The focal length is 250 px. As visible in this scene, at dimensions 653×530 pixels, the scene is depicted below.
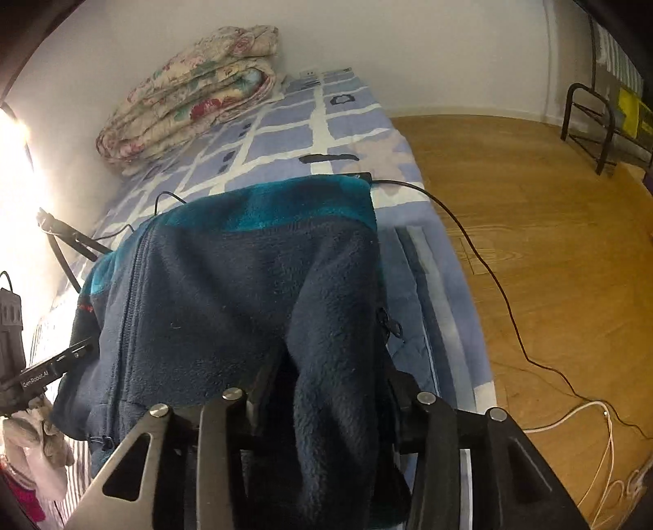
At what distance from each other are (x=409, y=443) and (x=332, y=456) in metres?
0.02

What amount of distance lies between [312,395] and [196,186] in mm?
429

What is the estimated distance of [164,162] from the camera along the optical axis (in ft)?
1.95

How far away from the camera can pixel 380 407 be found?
0.261 ft

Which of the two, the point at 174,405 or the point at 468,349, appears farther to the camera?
the point at 468,349

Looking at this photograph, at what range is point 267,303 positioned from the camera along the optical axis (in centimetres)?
11.5

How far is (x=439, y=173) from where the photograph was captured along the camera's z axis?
73.5 cm

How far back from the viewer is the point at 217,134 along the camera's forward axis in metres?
0.55

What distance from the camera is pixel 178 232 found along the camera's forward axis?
138mm

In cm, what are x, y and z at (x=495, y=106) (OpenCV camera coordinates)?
(99.6, -104.7, 95.9)

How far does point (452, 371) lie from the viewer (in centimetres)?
12.9

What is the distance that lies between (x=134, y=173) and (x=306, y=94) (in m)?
0.73

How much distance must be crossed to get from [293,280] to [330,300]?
0.03m

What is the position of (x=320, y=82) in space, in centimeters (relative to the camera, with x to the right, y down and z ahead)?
(-2.3, -66.1, 64.0)

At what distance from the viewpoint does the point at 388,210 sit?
21.2 cm

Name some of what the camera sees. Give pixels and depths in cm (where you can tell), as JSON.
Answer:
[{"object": "folded floral quilt", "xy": [196, 94], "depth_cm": 53.2}, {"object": "bed", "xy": [327, 135], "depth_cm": 34.8}, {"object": "black cable", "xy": [481, 261]}]

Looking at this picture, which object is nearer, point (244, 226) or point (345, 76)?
point (244, 226)

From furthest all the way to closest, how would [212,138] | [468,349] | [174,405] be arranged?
[212,138]
[468,349]
[174,405]
